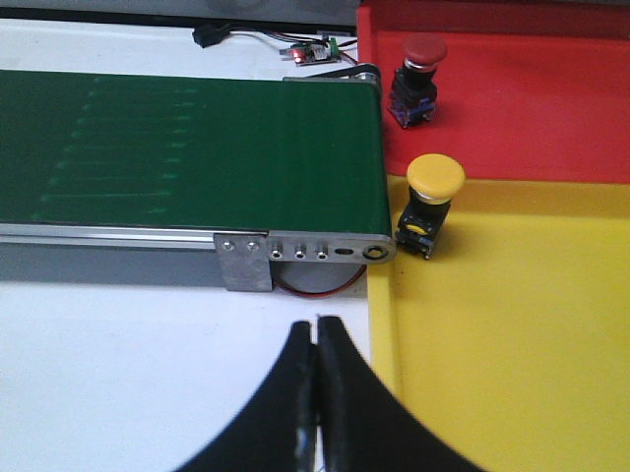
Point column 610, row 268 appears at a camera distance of 366 millimeters.
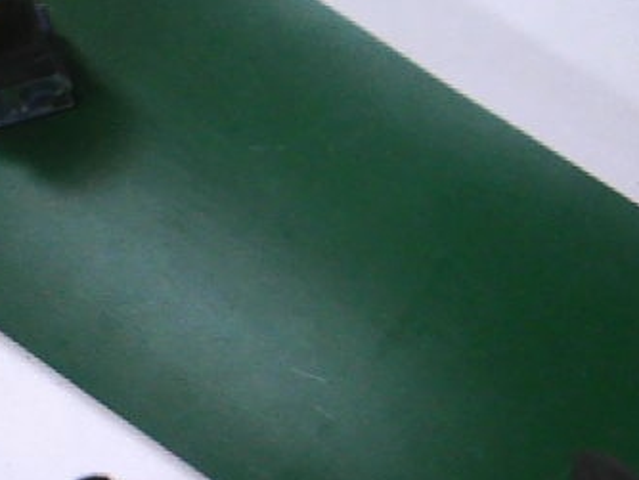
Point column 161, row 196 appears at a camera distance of 296 millimeters.
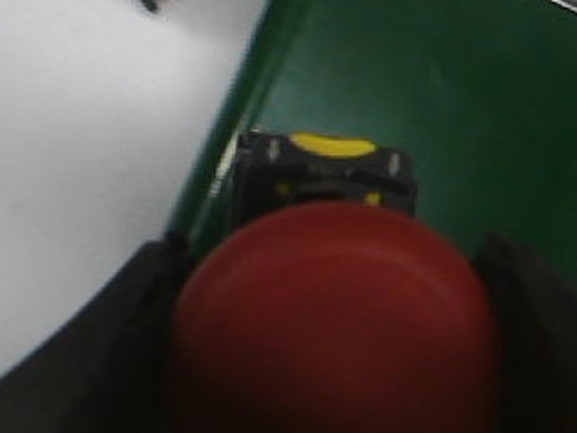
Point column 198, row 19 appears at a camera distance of 284 millimeters.
